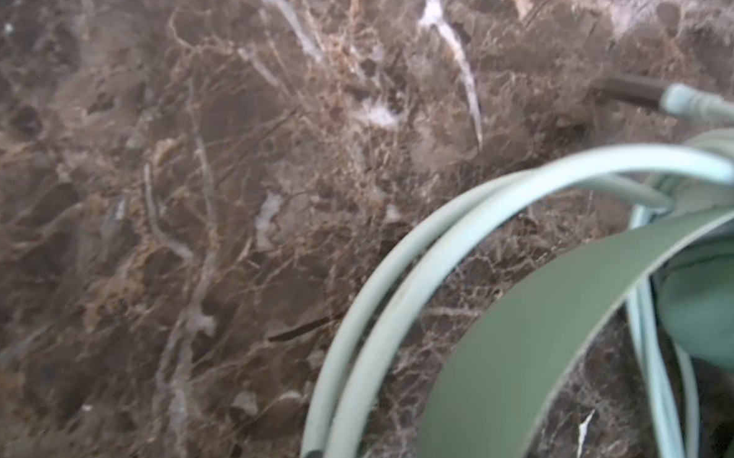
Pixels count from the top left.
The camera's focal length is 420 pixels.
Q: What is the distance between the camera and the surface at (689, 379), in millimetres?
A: About 153 millimetres from the camera.
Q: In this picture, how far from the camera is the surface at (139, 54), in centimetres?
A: 12.2 centimetres, roughly.
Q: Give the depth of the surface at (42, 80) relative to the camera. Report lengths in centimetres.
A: Close to 11.6 centimetres.
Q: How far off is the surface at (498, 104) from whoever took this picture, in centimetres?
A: 15.0 centimetres.
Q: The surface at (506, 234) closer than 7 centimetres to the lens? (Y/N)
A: N
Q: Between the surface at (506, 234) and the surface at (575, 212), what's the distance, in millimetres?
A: The distance is about 33 millimetres.
